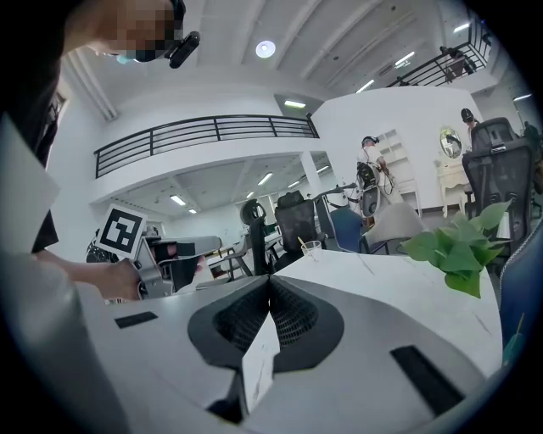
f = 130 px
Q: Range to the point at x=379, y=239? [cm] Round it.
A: 83 centimetres.
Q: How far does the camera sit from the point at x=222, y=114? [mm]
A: It's about 2590 millimetres away.
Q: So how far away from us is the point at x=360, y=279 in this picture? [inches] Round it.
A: The point at x=360, y=279 sits about 12 inches away.
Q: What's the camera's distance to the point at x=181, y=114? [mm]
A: 2185 millimetres or so.
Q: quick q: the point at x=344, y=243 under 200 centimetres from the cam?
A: Yep.
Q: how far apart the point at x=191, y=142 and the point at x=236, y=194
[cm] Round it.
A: approx 341 centimetres
